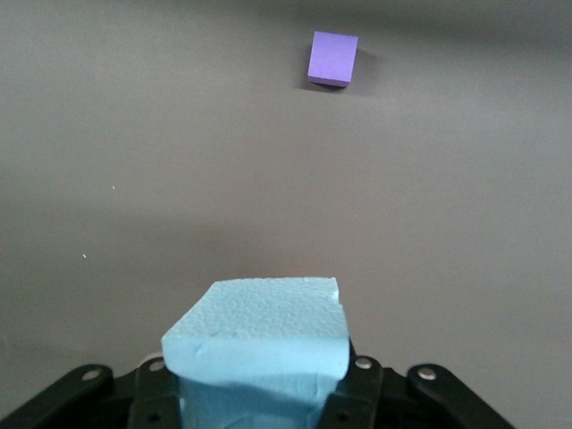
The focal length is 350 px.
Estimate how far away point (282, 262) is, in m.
0.61
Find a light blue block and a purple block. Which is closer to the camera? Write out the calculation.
Light blue block: pixel (259, 352), depth ≈ 10.2 cm
Purple block: pixel (332, 57), depth ≈ 48.2 cm
Depths: 10.2 < 48.2
Closer: light blue block
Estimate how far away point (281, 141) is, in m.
0.57
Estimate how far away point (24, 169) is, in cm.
62.6
